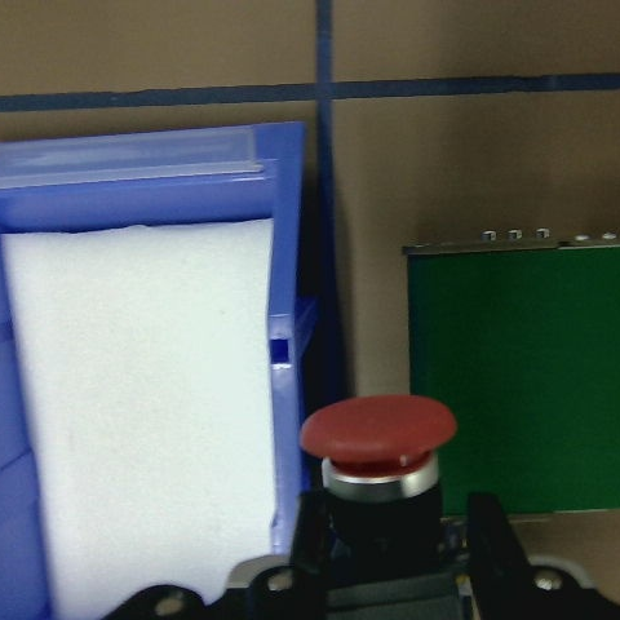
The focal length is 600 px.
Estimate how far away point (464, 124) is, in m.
0.377
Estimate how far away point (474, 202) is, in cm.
38.6
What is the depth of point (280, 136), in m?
0.328
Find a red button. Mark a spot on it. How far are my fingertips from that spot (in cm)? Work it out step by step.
Where the fingertips would meet: pixel (406, 527), depth: about 16.0 cm
Red button: pixel (372, 435), depth: about 14.8 cm
Ahead = object depth - fingertip depth = 14.8 - 16.0 = -1.2 cm
Right of the fingertips: about -0.9 cm
Down from the fingertips: about -2.7 cm
Total distance = sqrt(ahead^2 + right^2 + down^2) = sqrt((-1.2)^2 + (-0.9)^2 + (-2.7)^2) = 3.1 cm
